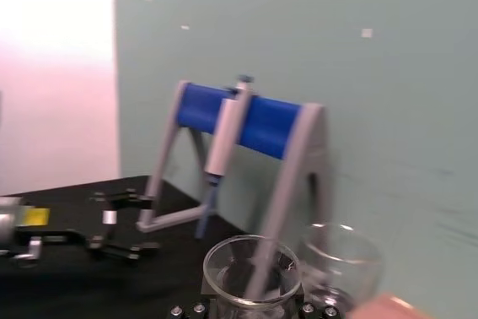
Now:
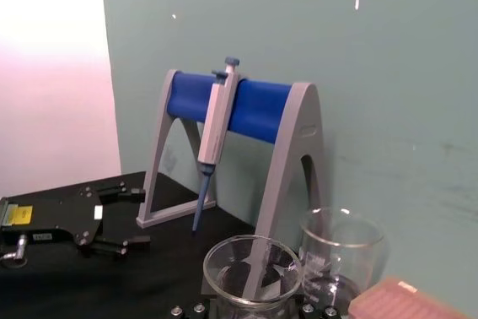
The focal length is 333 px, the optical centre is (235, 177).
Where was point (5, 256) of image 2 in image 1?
[18, 256]
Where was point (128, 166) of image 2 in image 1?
[127, 170]
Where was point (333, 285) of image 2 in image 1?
[332, 298]
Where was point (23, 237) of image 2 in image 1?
[37, 238]
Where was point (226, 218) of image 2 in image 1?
[226, 228]
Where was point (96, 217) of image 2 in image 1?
[105, 221]
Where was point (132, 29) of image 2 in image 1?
[142, 37]
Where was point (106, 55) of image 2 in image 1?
[113, 60]
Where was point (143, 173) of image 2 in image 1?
[143, 178]
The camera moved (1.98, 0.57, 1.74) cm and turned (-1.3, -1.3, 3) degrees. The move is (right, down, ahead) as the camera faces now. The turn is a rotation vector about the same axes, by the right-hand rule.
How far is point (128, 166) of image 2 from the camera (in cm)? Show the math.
Match in image 1: (127, 170)
Lens distortion: small
Corrected for the turn = (127, 170) rotated by (1.3, 1.3, -3) degrees = (135, 168)
Parallax in x = 135 − 128 = 7 px, too small to triangulate
Estimated depth ≈ 106.8 cm
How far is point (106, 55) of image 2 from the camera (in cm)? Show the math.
Match in image 1: (113, 60)
Lens distortion: small
Corrected for the turn = (113, 60) rotated by (1.3, 1.3, -3) degrees = (114, 59)
Parallax in x = 114 − 106 = 8 px, too small to triangulate
Estimated depth ≈ 98.5 cm
